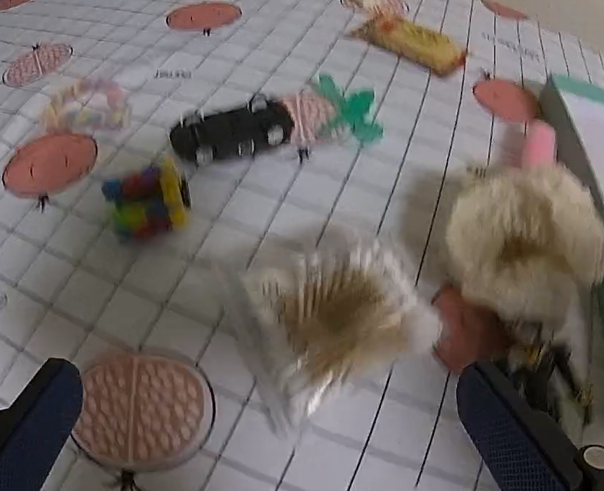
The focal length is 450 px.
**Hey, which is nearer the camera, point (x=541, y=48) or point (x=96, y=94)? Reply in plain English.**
Point (x=541, y=48) and point (x=96, y=94) differ in depth, and the closer of them is point (x=96, y=94).

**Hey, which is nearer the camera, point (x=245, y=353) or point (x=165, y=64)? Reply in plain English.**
Point (x=245, y=353) and point (x=165, y=64) differ in depth, and the closer of them is point (x=245, y=353).

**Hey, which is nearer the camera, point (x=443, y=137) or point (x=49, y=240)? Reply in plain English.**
Point (x=443, y=137) and point (x=49, y=240) differ in depth, and the closer of them is point (x=49, y=240).

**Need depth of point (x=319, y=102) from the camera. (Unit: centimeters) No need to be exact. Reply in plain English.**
Point (x=319, y=102) is at a depth of 31 cm.

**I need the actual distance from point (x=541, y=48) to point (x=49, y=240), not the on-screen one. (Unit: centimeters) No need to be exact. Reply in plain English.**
Straight-line distance, point (x=541, y=48) to point (x=49, y=240): 50 cm.

